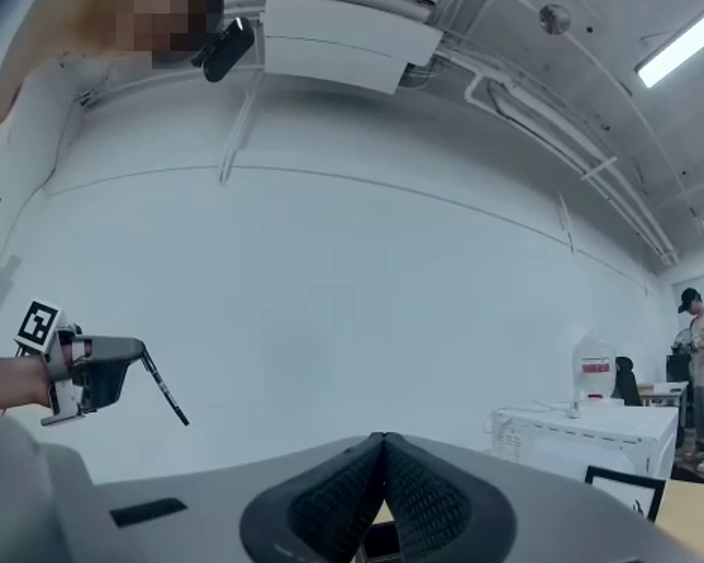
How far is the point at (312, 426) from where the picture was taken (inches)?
The depth is 32.3 inches.
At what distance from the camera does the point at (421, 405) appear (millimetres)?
The camera is 904 millimetres from the point at (421, 405).
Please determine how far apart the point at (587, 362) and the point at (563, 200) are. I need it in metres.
Roughly 1.652 metres.
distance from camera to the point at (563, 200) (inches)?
It's about 67.4 inches away.
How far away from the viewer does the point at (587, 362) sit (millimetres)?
1005 millimetres or so.
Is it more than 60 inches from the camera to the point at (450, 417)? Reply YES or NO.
NO
